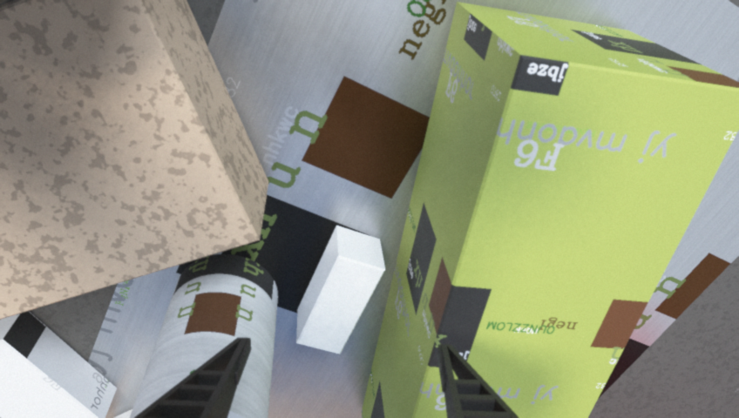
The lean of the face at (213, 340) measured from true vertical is 0 deg.
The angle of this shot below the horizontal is 59 deg.
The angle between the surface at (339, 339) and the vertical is 90 deg.
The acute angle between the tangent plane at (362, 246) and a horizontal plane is 90 deg.
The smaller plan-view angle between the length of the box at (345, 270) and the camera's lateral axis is 67 deg.
